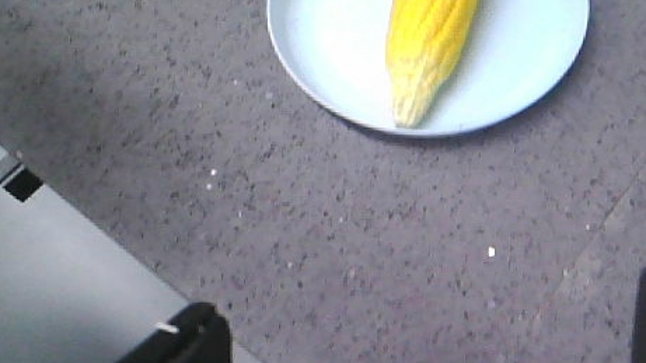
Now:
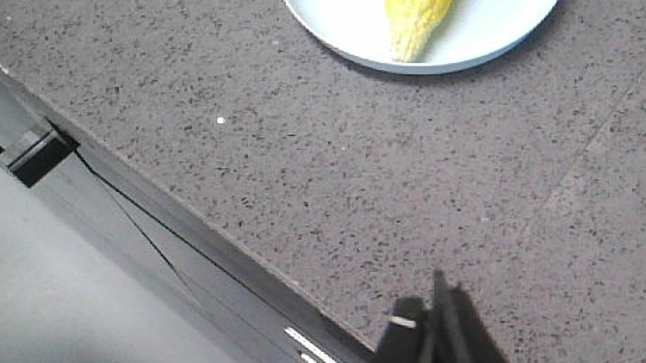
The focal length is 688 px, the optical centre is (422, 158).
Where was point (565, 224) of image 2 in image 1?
[578, 313]
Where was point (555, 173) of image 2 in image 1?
[569, 252]
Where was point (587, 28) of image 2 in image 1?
[608, 82]
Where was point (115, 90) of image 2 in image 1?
[97, 149]
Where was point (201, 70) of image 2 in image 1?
[188, 128]
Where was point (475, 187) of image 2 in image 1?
[482, 268]
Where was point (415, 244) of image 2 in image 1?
[416, 332]
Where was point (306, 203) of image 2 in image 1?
[300, 284]
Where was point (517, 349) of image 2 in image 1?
out of view
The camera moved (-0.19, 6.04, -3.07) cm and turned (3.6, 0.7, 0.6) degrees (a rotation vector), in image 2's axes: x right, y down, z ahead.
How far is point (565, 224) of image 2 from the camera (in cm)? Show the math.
Match in image 1: (578, 313)
Lens distortion: small
With the camera's turn undone = (578, 313) rotated by (-3.6, -0.7, -0.6) degrees = (574, 357)
Disparity in y = 357 − 224 = 133 px
Pixels from centre = 357 − 158 = 199 px
Depth = (focal length × move down − pixels from centre × move ahead) ÷ disparity = (688 × 6.04 − 199 × (-3.07)) ÷ 133 = (4155.52 − (-610.93)) ÷ 133 = 4766.45 ÷ 133 = 35.8 cm
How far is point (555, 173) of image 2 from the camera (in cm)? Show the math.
Match in image 1: (569, 252)
Lens distortion: small
With the camera's turn undone = (569, 252) rotated by (-3.6, -0.7, -0.6) degrees = (563, 295)
Disparity in y = 295 − 173 = 122 px
Pixels from centre = 295 − 158 = 137 px
Depth = (focal length × move down − pixels from centre × move ahead) ÷ disparity = (688 × 6.04 − 137 × (-3.07)) ÷ 122 = (4155.52 − (-420.59)) ÷ 122 = 4576.11 ÷ 122 = 37.5 cm
